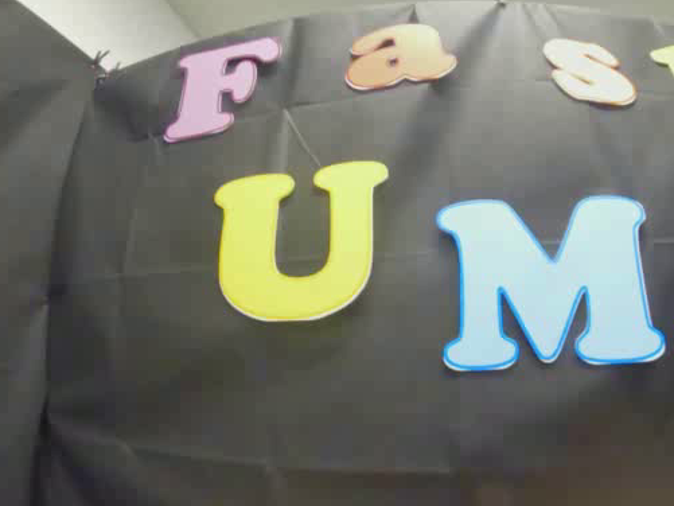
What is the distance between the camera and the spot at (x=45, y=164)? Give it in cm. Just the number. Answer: 106.4
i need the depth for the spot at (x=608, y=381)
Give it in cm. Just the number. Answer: 59.2
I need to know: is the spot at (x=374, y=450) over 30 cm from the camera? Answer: yes
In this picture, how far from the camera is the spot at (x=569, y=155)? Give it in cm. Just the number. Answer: 76.9
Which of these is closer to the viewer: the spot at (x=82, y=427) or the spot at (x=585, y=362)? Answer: spot at (x=585, y=362)
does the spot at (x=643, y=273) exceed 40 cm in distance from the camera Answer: yes
